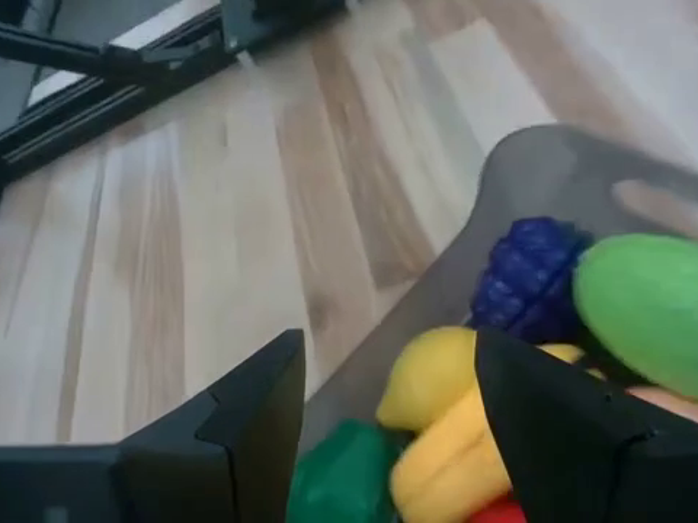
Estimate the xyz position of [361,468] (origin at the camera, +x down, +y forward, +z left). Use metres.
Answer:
(0.081, 0.184, -0.005)

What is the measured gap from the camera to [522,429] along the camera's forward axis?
82 millimetres

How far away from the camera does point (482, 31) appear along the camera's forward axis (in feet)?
1.113

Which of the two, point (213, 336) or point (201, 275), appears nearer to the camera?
point (213, 336)

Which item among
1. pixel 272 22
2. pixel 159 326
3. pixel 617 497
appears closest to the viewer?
pixel 617 497

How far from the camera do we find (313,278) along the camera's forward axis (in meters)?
0.290

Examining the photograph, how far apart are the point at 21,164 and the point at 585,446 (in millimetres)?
580

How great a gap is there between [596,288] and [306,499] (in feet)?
0.422

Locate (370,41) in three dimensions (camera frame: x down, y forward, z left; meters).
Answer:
(-0.179, 0.382, -0.017)

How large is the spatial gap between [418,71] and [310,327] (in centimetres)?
20.4

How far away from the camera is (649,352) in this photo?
0.493 feet

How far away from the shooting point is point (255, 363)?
0.084 metres

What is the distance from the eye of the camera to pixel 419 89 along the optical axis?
334mm

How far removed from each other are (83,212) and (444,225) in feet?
1.083

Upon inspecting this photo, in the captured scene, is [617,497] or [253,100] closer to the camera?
[617,497]

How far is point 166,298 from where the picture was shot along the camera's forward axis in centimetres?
32.9

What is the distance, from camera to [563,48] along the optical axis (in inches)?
11.91
